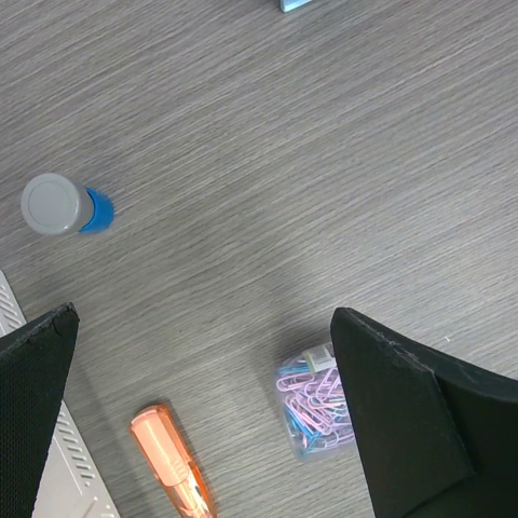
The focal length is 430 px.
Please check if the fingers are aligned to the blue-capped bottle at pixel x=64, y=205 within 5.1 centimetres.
No.
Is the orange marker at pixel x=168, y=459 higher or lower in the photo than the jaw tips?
Lower.
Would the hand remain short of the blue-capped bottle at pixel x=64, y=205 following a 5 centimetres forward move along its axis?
Yes.
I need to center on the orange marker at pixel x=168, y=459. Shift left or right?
left
